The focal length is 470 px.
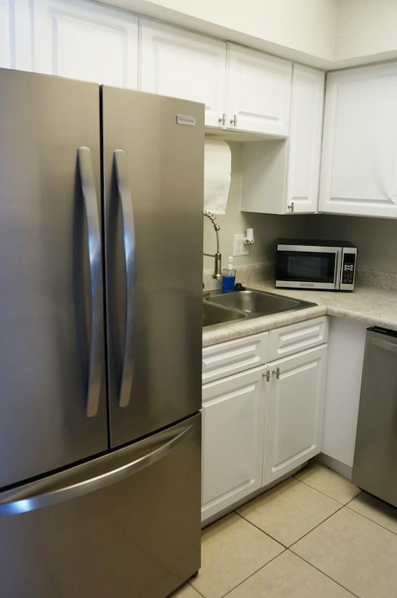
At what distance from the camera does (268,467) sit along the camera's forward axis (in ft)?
7.43

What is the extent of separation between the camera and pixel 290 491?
2408 millimetres

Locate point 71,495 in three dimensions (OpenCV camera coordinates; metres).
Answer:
(-0.36, 0.56, 1.37)

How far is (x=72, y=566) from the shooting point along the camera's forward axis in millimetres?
1421

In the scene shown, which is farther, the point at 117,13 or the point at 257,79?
the point at 257,79

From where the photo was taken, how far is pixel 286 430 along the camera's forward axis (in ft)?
7.56

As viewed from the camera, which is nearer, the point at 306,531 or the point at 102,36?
the point at 102,36

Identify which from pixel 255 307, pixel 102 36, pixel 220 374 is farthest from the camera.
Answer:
pixel 255 307

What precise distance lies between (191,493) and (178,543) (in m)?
0.18

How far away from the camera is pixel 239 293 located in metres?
2.60

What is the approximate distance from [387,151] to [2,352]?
2036mm

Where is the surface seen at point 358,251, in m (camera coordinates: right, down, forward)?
(1.00, -0.30, 2.89)

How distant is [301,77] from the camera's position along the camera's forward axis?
235 centimetres

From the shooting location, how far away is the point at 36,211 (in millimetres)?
1178

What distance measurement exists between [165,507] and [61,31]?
5.35ft

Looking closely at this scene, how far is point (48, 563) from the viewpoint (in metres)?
1.37

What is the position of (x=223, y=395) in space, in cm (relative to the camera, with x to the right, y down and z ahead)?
(11, 40, 196)

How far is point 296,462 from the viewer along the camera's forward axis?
2.43 meters

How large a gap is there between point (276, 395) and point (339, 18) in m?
1.89

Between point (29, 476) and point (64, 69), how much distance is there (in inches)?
49.4

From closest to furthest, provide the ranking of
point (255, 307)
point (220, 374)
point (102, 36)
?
point (102, 36)
point (220, 374)
point (255, 307)

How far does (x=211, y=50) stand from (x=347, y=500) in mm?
2199

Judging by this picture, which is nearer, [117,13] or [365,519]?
[117,13]
